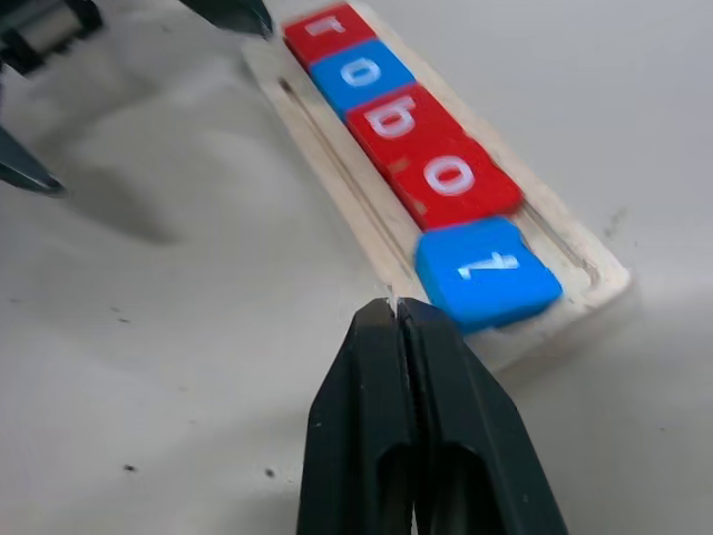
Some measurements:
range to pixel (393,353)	7.4 centimetres
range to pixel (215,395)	12.1 centimetres
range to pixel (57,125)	18.4 centimetres
